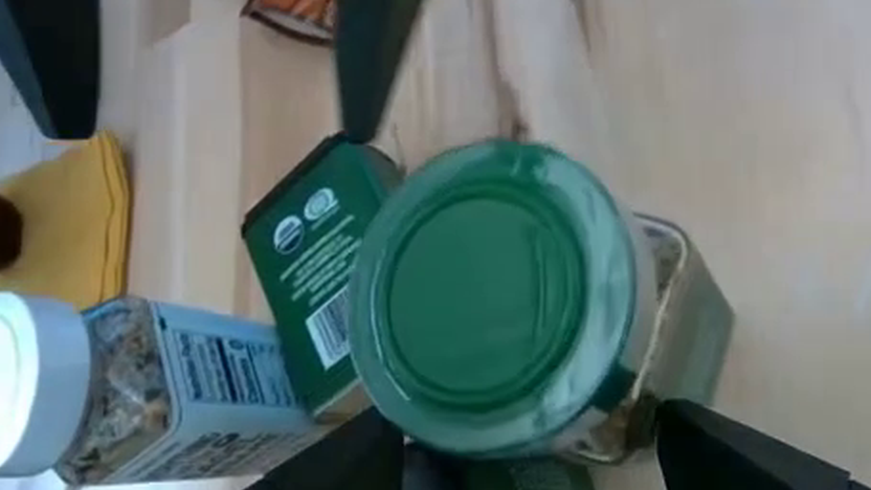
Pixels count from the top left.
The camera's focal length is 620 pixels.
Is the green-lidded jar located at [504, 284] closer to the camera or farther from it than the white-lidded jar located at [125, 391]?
closer
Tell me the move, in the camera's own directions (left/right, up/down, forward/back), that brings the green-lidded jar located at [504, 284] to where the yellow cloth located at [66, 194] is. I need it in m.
left 0.220 m / up 0.067 m / forward 0.248 m
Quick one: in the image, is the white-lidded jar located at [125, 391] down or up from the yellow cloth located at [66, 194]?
down
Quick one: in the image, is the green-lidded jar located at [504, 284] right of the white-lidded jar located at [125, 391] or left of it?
right
